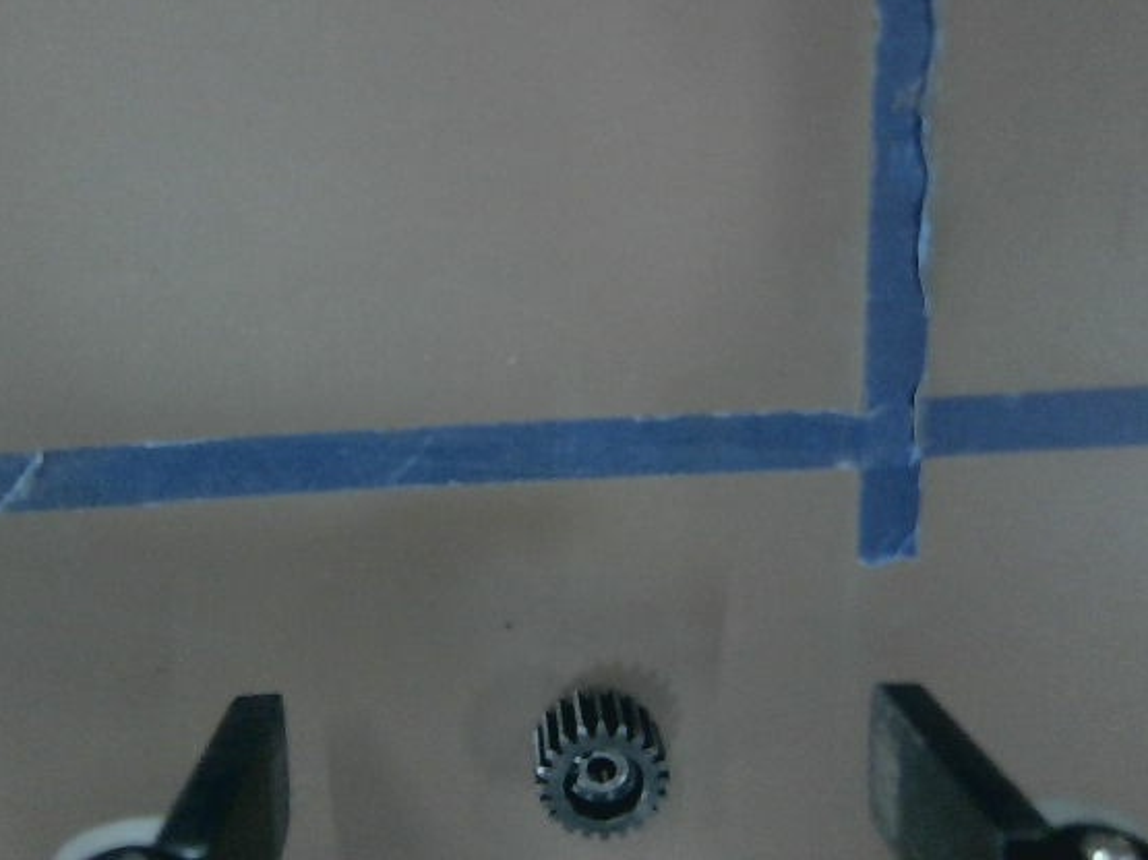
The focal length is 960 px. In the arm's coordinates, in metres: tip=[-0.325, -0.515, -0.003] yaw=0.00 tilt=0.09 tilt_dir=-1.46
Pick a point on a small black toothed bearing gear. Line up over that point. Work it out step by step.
Small black toothed bearing gear: pixel (602, 772)
Spot straight below the gripper: (569, 710)
Offset right in the picture: about 0.006 m
Offset up in the picture: about -0.010 m
Picture right, in the arm's axes = (cos(yaw), sin(yaw)) = (cos(0.00), sin(0.00)) = (1.000, 0.000)
Picture up, in the arm's axes = (-sin(yaw), cos(yaw)) = (0.000, 1.000)
Move = offset right * picture right + offset up * picture up = 0.006 * (1.000, 0.000) + (-0.010) * (0.000, 1.000) = (0.006, -0.010) m
New position = tip + move = (-0.325, -0.515) + (0.006, -0.010) = (-0.319, -0.525) m
Distance to move = sqrt(0.006^2 + (-0.010)^2) = 0.012 m
Already lined up (within 0.02 m)? 0.012 < 0.02, so yes
